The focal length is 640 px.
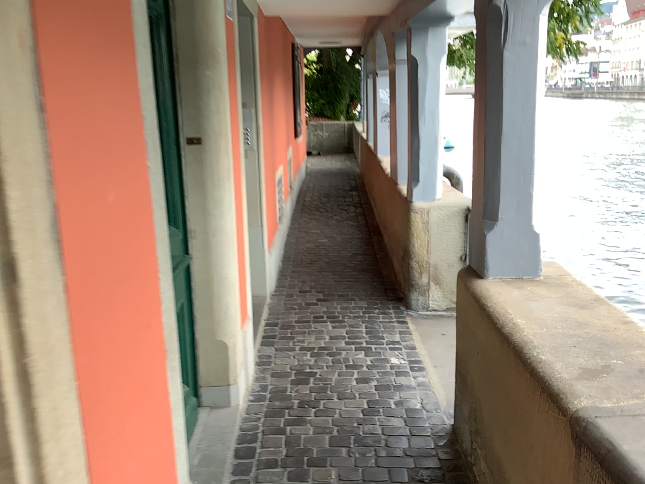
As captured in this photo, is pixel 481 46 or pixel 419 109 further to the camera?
pixel 419 109

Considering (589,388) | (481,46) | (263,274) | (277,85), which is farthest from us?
(277,85)

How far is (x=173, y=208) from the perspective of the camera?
178cm

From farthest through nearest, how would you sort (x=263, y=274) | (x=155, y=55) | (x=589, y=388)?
1. (x=263, y=274)
2. (x=155, y=55)
3. (x=589, y=388)

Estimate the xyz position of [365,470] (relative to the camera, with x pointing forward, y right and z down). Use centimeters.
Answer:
(250, 17, 90)

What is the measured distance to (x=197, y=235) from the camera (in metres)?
2.84

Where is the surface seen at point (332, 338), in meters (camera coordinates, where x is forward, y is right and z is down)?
(3.94, 0.06, 0.59)

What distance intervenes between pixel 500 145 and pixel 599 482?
138cm

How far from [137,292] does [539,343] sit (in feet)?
3.70

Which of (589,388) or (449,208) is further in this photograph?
(449,208)

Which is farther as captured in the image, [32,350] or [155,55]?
[155,55]

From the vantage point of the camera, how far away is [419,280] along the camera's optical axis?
443cm

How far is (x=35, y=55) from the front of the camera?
0.88 meters

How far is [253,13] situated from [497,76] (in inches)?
87.1

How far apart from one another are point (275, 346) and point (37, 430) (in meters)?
2.93

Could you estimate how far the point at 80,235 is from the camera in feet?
3.36

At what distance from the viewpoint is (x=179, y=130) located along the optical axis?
2.43 meters

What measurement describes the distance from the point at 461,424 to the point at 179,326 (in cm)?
124

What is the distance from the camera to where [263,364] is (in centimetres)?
354

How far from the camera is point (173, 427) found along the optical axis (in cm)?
153

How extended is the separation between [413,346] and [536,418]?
2127 mm

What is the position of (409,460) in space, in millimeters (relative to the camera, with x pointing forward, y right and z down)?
(2567, 353, 882)

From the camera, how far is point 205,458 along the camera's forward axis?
8.10 feet
